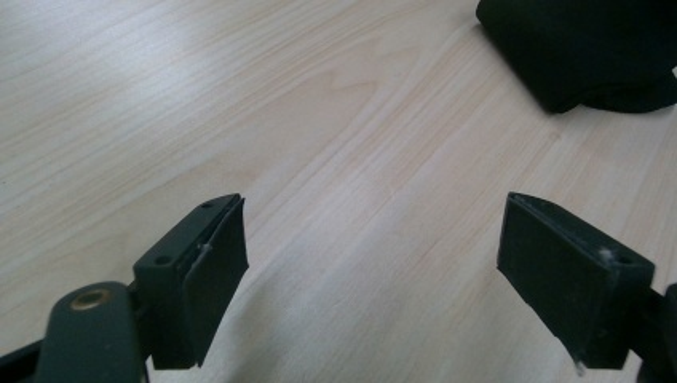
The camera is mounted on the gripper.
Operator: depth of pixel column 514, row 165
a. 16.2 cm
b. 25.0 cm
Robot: a. 16.2 cm
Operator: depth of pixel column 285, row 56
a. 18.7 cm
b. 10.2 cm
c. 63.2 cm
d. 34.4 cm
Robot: a. 18.7 cm
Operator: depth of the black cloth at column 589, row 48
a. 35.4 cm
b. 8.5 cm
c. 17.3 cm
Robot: c. 17.3 cm
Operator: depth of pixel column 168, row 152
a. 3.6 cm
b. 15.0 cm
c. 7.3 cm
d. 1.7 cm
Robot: b. 15.0 cm
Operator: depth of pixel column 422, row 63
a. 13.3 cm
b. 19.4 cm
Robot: b. 19.4 cm
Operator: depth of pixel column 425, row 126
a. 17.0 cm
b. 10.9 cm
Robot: a. 17.0 cm
